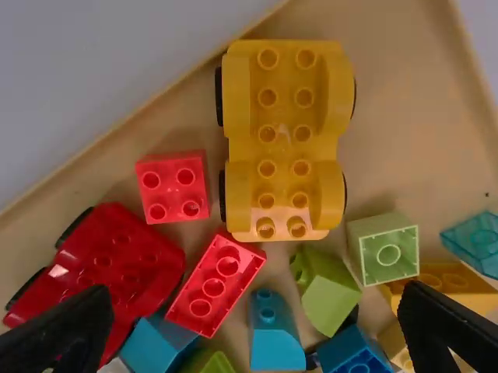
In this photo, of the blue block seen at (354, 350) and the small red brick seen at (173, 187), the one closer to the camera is the small red brick.
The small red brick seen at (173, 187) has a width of 3 cm.
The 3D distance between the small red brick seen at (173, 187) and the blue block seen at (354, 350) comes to 15 cm.
